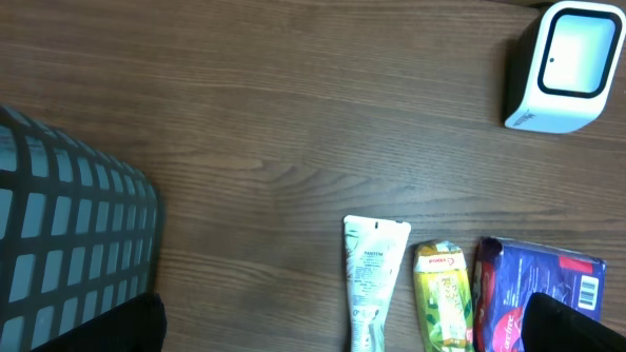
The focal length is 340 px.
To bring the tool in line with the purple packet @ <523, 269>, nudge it right.
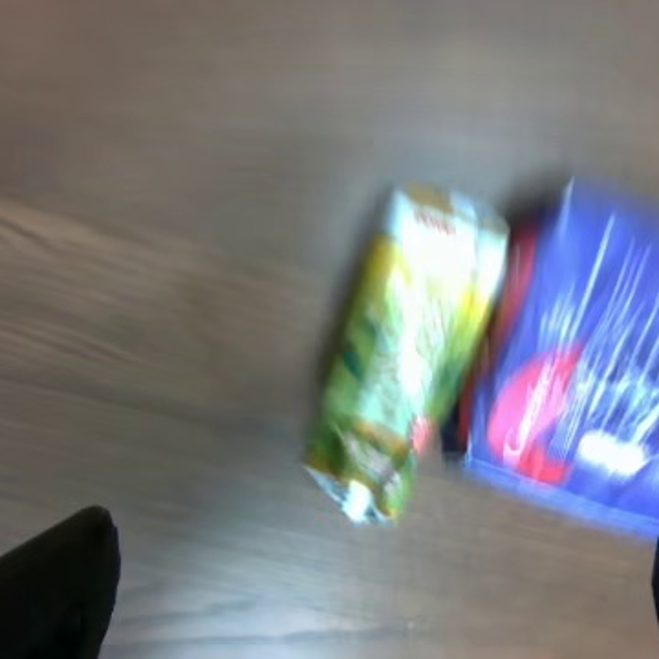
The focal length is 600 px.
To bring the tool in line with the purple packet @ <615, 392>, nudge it right.
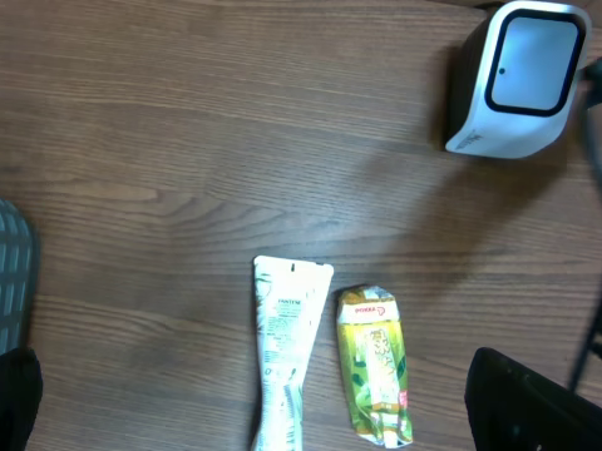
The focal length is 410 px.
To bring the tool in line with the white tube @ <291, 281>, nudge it right.
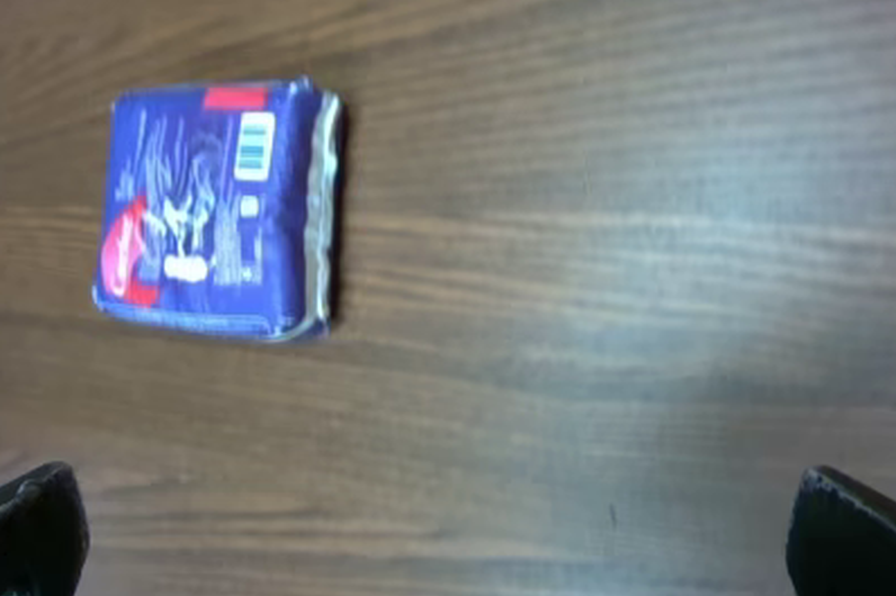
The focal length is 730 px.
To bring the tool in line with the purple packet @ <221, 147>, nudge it left.
